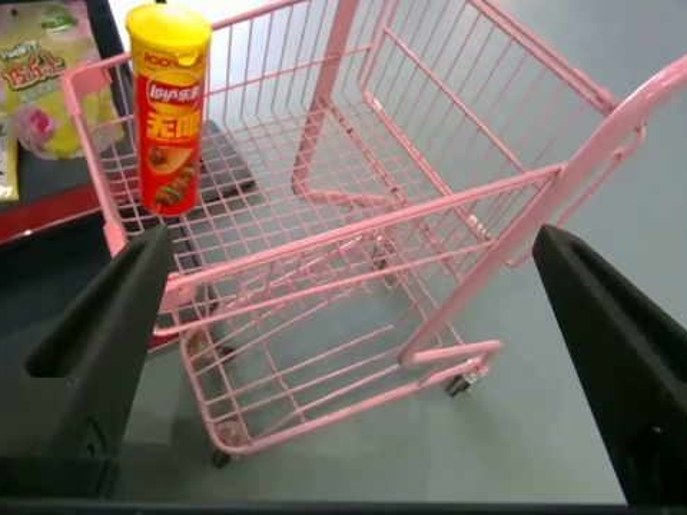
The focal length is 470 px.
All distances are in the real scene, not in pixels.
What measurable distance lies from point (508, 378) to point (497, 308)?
0.571ft

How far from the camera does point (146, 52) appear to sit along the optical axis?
37.8cm

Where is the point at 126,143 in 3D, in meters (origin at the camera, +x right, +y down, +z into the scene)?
(-0.337, -0.176, 0.717)

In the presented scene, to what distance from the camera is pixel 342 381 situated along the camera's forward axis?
3.409ft

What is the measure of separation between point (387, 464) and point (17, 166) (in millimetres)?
847

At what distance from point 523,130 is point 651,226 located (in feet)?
1.572

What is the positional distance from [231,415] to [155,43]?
719 millimetres

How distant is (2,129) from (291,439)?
0.762 metres

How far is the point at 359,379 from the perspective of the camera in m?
1.043

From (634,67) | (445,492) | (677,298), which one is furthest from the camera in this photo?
(634,67)

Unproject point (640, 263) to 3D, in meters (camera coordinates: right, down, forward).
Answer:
(0.818, 0.019, 1.355)

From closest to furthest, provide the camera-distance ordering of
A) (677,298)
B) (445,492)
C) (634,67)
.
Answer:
(445,492)
(677,298)
(634,67)

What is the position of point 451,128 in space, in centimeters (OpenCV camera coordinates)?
(33.9, -40.6, 151.5)

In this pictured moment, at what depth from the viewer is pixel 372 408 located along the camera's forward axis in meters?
1.018

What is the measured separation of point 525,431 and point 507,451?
0.203 feet

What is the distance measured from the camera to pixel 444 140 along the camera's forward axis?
4.875 feet

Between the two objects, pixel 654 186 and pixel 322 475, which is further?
pixel 654 186

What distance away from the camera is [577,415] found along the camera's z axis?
1.036m

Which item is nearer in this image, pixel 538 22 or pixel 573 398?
pixel 573 398

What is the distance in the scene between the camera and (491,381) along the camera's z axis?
3.495 feet

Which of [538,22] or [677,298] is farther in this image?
[538,22]

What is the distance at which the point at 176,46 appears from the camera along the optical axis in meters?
0.375

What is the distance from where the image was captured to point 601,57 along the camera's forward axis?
6.255 feet
